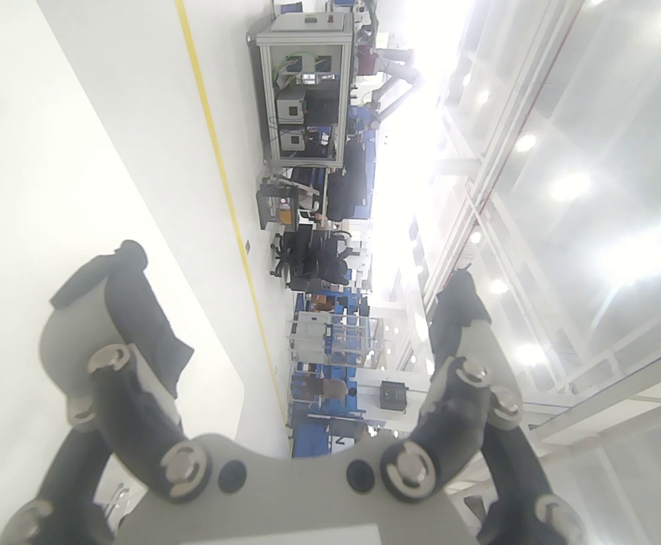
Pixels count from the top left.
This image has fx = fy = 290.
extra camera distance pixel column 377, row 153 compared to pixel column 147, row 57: 2.7 m
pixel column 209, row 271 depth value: 2.1 m
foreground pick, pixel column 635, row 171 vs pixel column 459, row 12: Pixel column 635, row 171
